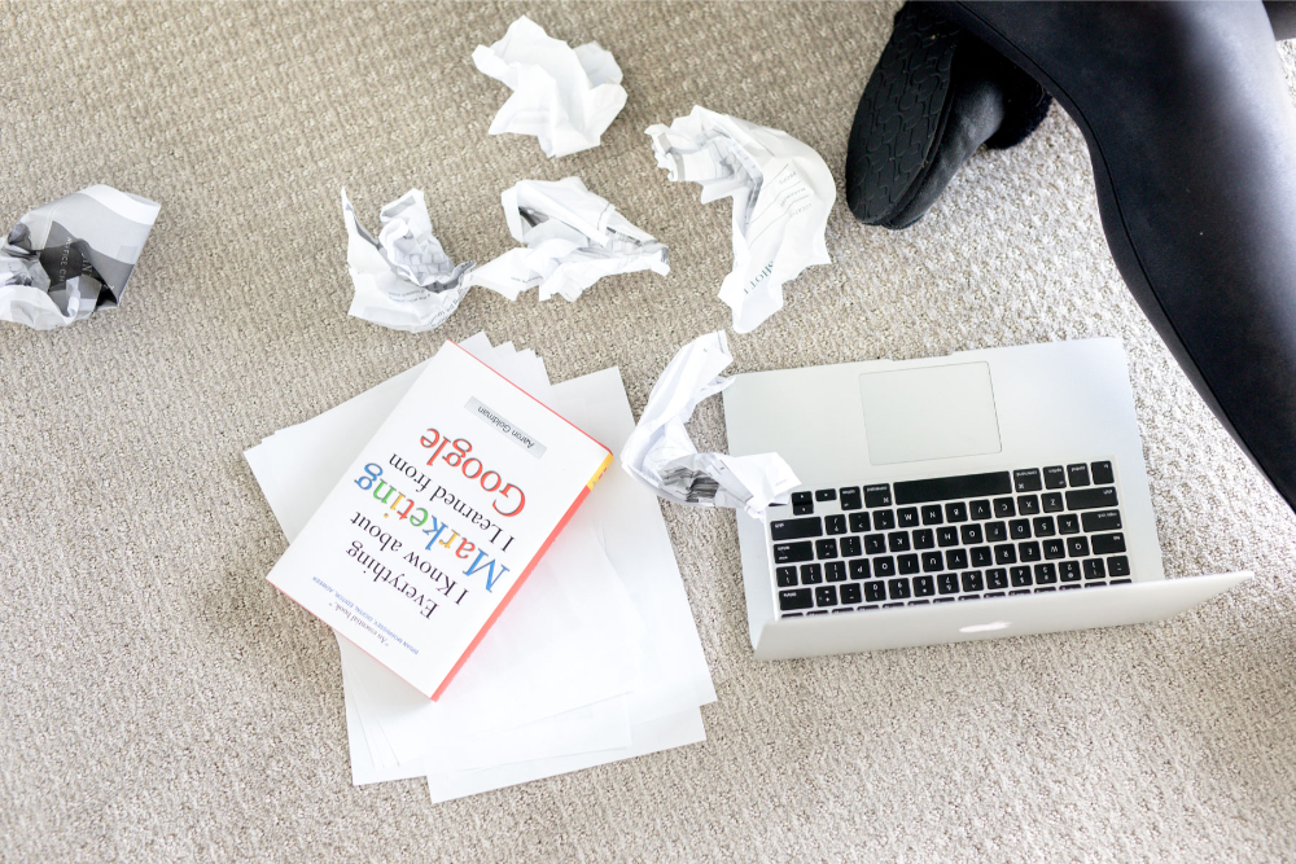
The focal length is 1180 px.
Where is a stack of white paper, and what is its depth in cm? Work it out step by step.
Position in the image: (546, 641)
Endpoints: (359, 397), (627, 754)
Apparent size = √((627 - 359)² + (754 - 397)²) = 446 px
Physical size ≈ 34.3 cm
Depth = focal length × physical size / apparent size = 1180 × 34.3 / 446 = 90.7 cm
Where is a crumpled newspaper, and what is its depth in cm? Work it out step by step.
Position in the image: (758, 197)
Endpoints: (704, 109), (782, 306)
Apparent size = √((782 - 704)² + (306 - 109)²) = 212 px
Physical size ≈ 16.1 cm
Depth = focal length × physical size / apparent size = 1180 × 16.1 / 212 = 89.6 cm
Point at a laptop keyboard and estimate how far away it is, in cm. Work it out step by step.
Position in the image: (950, 540)
Endpoints: (774, 558), (1121, 522)
Apparent size = √((1121 - 774)² + (558 - 522)²) = 349 px
Physical size ≈ 25.8 cm
Depth = focal length × physical size / apparent size = 1180 × 25.8 / 349 = 87.2 cm
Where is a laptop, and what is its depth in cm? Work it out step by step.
Position in the image: (950, 503)
Endpoints: (740, 511), (1246, 573)
Apparent size = √((1246 - 740)² + (573 - 511)²) = 510 px
Physical size ≈ 37.8 cm
Depth = focal length × physical size / apparent size = 1180 × 37.8 / 510 = 87.5 cm
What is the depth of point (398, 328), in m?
0.926
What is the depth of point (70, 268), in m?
0.934
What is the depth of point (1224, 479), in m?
0.917
